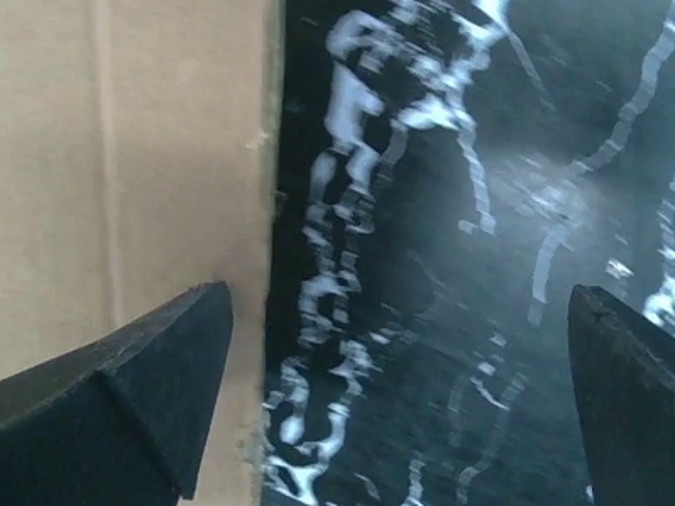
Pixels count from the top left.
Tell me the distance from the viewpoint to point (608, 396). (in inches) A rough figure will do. 4 in.
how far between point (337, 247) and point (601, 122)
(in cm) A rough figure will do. 11 cm.
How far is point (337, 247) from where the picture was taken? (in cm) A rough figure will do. 29 cm.
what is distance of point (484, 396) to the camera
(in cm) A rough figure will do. 29 cm.
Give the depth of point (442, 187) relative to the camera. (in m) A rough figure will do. 0.27 m.
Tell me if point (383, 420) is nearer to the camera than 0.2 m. Nope.
